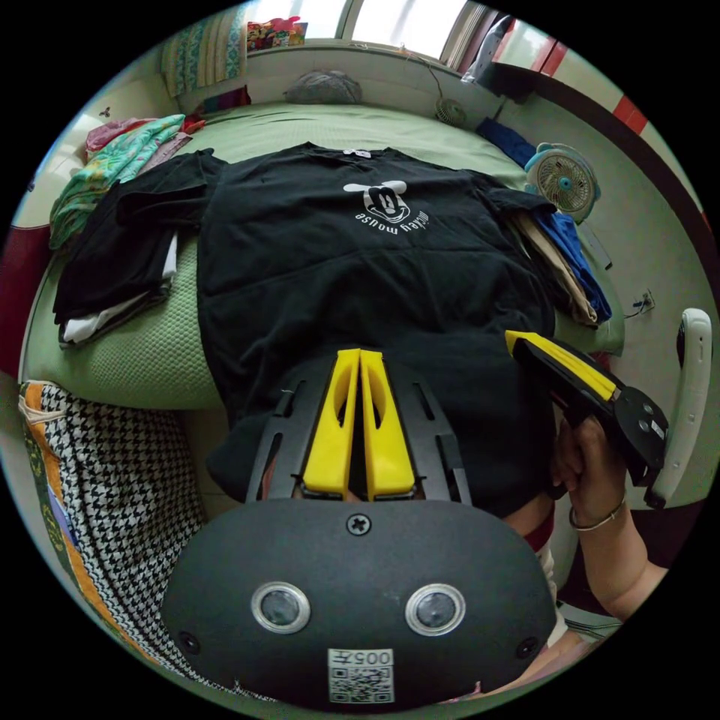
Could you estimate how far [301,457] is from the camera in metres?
0.07

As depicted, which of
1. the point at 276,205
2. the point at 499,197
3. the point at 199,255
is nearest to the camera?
the point at 199,255

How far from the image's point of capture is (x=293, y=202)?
21.6 centimetres

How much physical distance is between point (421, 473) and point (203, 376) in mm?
222

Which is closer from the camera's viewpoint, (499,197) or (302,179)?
(302,179)

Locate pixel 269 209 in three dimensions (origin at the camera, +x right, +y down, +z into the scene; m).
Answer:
(-0.119, -0.197, 0.207)

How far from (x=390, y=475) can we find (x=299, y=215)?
0.924ft

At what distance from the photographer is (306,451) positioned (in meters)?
0.07

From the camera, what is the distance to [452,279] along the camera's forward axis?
22.2cm

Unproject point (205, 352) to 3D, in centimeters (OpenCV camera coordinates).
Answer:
(-15.8, -1.3, 17.6)

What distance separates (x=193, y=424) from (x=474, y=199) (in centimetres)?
84.7

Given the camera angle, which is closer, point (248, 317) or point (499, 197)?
point (248, 317)

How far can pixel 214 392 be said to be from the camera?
19.1 centimetres

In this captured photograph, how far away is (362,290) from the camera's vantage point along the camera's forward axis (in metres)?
0.20

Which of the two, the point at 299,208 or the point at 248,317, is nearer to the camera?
the point at 248,317

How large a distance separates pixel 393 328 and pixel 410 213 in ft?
0.62

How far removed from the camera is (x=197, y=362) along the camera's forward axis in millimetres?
178

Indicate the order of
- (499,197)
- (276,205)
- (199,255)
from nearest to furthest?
(199,255)
(276,205)
(499,197)

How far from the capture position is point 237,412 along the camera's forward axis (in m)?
0.18

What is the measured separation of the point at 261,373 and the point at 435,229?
0.912 feet

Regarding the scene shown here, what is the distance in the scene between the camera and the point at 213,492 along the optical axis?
0.44 meters

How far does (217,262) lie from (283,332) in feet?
0.40

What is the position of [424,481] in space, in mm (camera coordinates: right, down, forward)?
(21, 39, 62)
